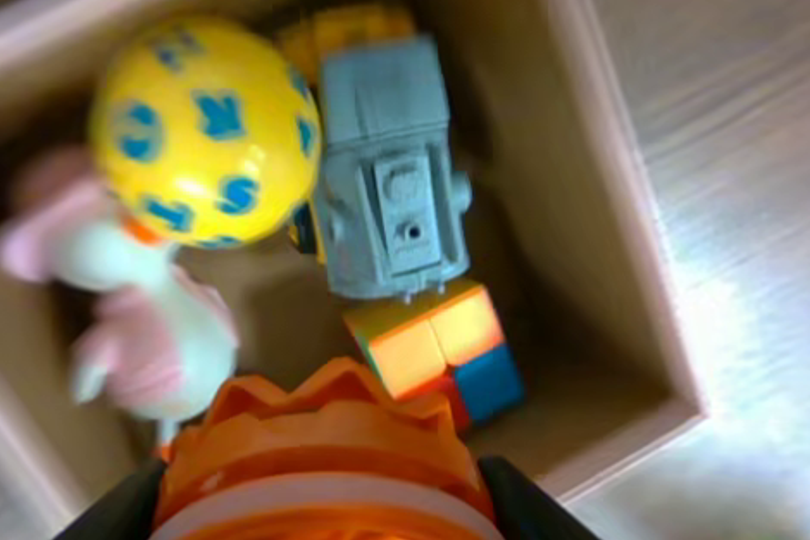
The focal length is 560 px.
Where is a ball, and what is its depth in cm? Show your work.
Position in the image: (202, 116)
Edges: (122, 51), (286, 216)
Size in pixels = sqrt((286 - 122)**2 + (216 - 51)**2) = 233 px
True size ~ 6.2 cm
Depth = focal length * true size / size in pixels = 560 * 6.2 / 233 = 14.9 cm
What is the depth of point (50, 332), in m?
0.197
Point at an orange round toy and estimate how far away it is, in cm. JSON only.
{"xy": [324, 504], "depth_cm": 6.9}
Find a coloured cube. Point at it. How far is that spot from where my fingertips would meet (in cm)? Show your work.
Where the fingertips would meet: at (325, 487), depth ~ 9.5 cm
Coloured cube: at (486, 376), depth ~ 21.9 cm
Forward = object depth - fingertip depth = 21.9 - 9.5 = 12.4 cm
Right of the fingertips ~ 6.2 cm
Down from the fingertips ~ 0.0 cm
Distance = sqrt(forward**2 + right**2 + down**2) = sqrt(12.4**2 + 6.2**2 + 0.0**2) = 13.9 cm
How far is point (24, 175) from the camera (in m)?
0.195
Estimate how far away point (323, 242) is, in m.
0.190
